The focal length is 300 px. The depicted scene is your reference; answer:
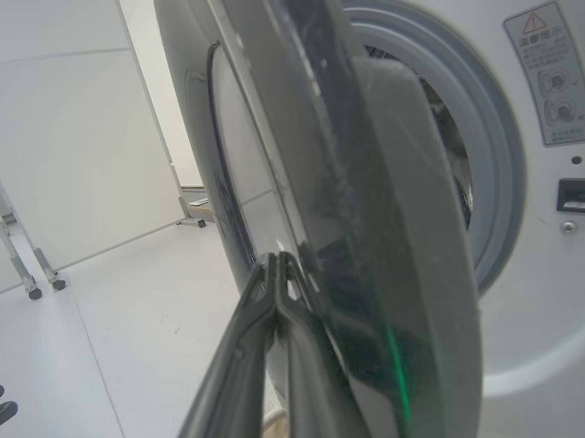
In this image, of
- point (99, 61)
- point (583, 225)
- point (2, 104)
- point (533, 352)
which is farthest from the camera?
point (99, 61)

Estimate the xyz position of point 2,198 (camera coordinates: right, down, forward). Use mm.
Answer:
(-1580, -111, 1500)

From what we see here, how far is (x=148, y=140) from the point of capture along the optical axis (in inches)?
76.86

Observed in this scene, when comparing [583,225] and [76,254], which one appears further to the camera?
[76,254]

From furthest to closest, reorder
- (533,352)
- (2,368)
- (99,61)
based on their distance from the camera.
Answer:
(99,61)
(2,368)
(533,352)

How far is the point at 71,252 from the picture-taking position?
1736mm

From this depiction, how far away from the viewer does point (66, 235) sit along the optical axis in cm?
170.3

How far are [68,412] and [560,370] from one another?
1.016 metres

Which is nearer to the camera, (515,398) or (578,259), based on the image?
(578,259)

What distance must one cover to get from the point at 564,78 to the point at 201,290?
1.253 meters

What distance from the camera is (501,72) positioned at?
0.193 meters

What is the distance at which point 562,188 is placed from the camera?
0.631 ft

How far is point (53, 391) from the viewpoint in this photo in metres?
0.815

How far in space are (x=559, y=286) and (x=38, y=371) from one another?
1.322 meters

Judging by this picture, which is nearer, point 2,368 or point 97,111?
point 2,368

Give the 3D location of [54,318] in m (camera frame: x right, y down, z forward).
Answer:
(-1.051, 0.441, 1.243)

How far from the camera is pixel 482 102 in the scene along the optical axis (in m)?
0.206

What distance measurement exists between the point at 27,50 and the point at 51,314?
1370 millimetres

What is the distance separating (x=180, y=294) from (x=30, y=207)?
110.2 centimetres

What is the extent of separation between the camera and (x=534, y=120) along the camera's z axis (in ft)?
0.623

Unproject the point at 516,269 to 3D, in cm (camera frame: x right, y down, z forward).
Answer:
(16.9, 3.9, 23.2)

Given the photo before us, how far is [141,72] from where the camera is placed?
1849mm

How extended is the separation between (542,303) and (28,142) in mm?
2113
